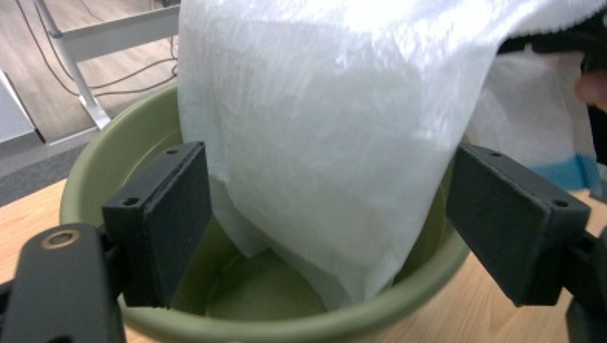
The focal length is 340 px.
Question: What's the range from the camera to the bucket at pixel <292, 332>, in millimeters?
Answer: Approximately 113 millimeters

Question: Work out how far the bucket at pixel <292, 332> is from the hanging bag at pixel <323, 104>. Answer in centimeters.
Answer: Approximately 8.4 centimeters

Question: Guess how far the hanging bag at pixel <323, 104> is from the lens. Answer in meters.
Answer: Approximately 0.131 meters

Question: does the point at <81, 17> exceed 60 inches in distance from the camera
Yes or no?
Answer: Yes

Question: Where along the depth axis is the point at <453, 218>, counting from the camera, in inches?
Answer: Approximately 4.2 inches

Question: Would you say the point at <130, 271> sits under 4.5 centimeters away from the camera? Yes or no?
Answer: No

